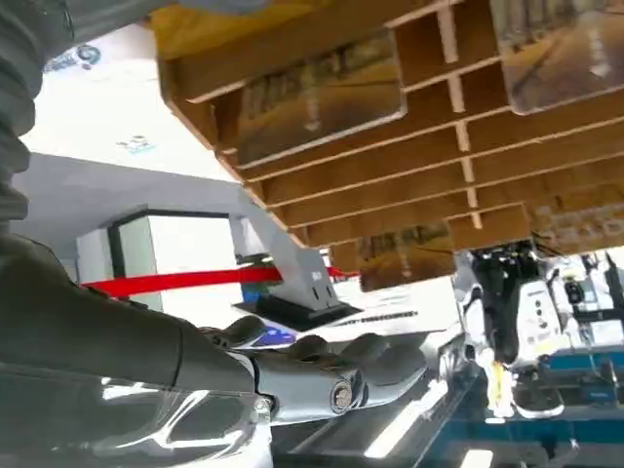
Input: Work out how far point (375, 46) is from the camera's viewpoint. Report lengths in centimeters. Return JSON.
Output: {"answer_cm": 14}
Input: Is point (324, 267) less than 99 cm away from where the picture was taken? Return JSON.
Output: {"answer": false}
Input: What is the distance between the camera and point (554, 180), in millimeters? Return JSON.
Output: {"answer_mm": 215}
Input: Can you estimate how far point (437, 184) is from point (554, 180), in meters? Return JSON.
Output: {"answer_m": 0.06}
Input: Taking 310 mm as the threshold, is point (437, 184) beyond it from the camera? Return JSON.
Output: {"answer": false}
